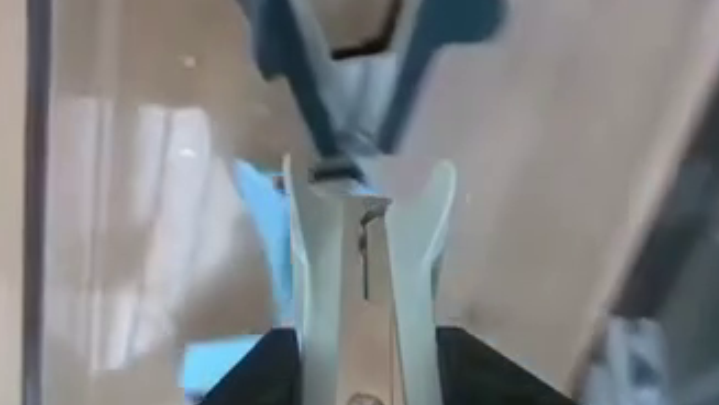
Question: Which sits in front relative to the camera, the light staple remover near (361, 315) or pixel (350, 69)?
Answer: The light staple remover near (361, 315).

Question: Estimate the distance between the camera and pixel (515, 80). No need to be exact. Don't use digits.
Answer: Eighteen centimetres.

Question: Pixel (135, 307) is how far from the camera? No need to be exact. Don't use digits.
Answer: Eighteen centimetres.

Question: Which is the far one, pixel (242, 42) or pixel (509, 115)?
Answer: Pixel (509, 115).

Question: If I'm looking through this camera, how far away is pixel (157, 278)? No need to be exact. Don't use digits.
Answer: Eighteen centimetres.

